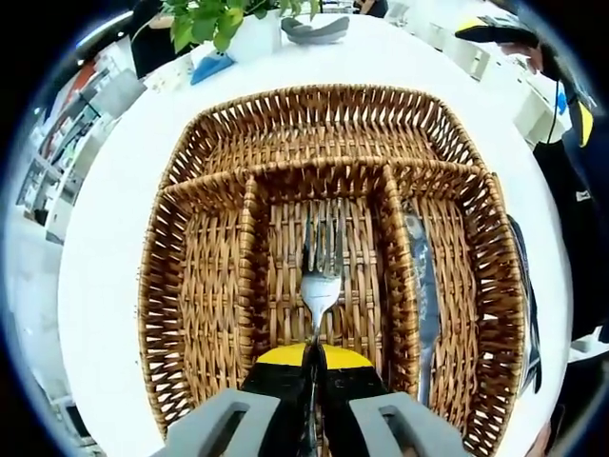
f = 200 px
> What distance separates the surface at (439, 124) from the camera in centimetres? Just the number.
14.5
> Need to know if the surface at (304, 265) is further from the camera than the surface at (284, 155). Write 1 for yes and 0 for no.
0
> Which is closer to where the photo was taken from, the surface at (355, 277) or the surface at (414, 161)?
surface at (414, 161)
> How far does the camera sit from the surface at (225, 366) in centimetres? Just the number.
12.1
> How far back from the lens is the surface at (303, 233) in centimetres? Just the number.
14.4
